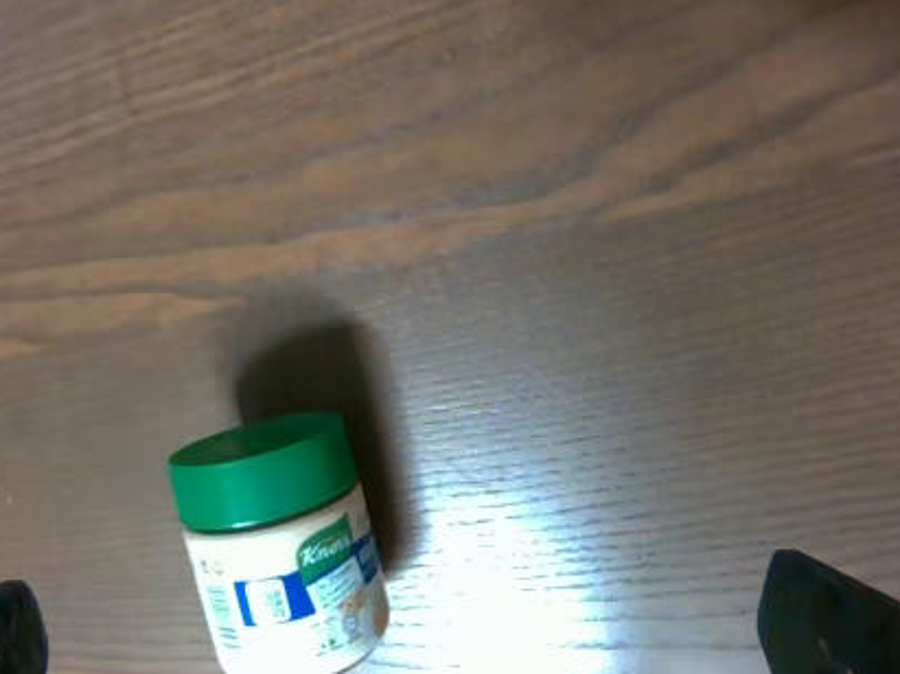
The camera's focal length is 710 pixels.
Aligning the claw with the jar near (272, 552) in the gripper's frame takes 4 centimetres left and 8 centimetres down.
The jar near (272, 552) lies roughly 14 centimetres from the fingertips.
